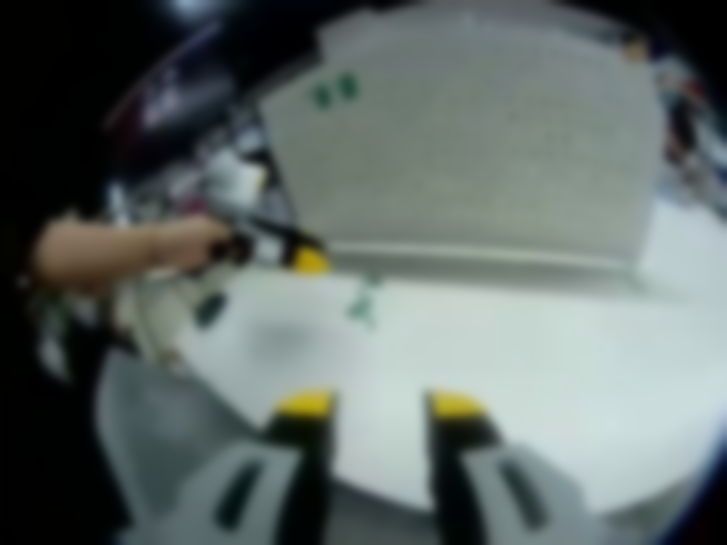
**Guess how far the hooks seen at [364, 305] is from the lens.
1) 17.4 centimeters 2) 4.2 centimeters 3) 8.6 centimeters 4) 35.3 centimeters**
4) 35.3 centimeters

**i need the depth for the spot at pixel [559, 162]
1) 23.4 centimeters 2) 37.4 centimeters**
1) 23.4 centimeters

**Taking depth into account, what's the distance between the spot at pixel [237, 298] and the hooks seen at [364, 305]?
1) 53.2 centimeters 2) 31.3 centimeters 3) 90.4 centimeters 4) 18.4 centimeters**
2) 31.3 centimeters

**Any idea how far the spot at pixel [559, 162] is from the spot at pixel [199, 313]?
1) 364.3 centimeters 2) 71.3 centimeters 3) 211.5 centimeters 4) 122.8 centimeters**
2) 71.3 centimeters

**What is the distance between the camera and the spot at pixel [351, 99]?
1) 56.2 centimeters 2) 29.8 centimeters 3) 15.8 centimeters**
2) 29.8 centimeters

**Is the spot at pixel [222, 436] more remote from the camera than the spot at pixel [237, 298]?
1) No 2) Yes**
1) No

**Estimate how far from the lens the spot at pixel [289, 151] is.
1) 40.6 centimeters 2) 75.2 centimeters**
1) 40.6 centimeters

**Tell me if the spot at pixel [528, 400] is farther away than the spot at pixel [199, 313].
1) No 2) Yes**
1) No

